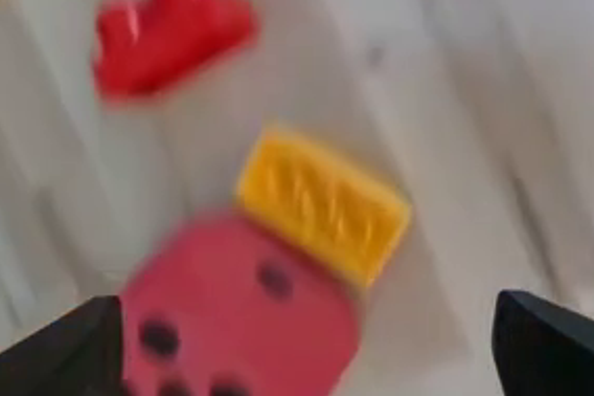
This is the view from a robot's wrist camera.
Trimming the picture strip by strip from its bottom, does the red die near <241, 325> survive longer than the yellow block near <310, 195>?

no

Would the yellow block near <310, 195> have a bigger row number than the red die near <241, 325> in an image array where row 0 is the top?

no

